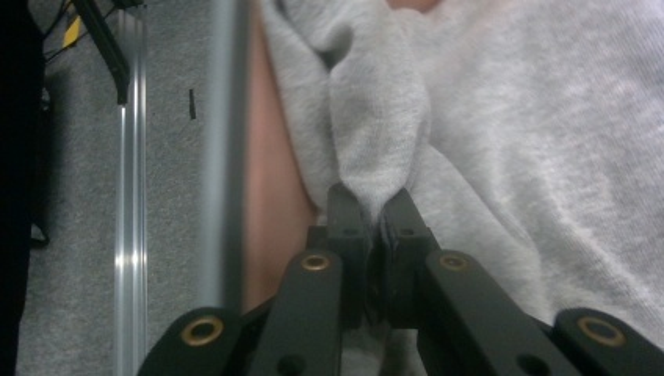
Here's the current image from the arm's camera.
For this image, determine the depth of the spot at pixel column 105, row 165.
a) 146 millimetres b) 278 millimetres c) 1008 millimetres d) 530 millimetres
c
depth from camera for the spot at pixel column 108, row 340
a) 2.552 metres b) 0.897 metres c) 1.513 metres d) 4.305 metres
b
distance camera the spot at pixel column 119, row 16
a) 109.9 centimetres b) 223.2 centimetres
a
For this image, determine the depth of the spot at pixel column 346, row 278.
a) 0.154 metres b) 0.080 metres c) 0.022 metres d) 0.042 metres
b
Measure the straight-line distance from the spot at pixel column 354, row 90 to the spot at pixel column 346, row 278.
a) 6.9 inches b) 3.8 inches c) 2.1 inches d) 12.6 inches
c
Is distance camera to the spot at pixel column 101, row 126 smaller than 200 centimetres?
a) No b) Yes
b
